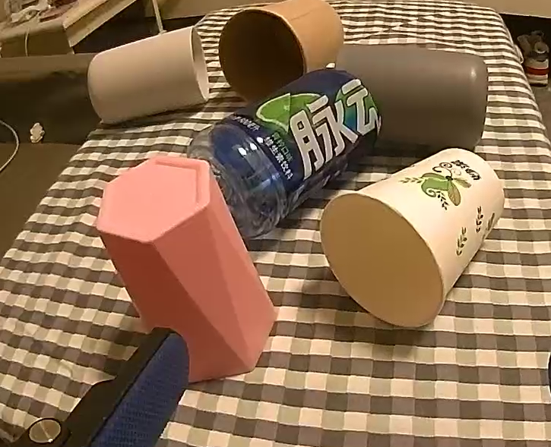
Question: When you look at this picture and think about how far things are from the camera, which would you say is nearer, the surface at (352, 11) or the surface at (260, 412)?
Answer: the surface at (260, 412)

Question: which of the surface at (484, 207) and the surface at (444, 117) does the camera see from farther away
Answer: the surface at (444, 117)

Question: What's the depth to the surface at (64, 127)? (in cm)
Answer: 82.6cm

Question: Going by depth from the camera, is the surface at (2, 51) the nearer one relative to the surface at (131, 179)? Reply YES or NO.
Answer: NO

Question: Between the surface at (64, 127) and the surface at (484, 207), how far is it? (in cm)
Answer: 81.9cm

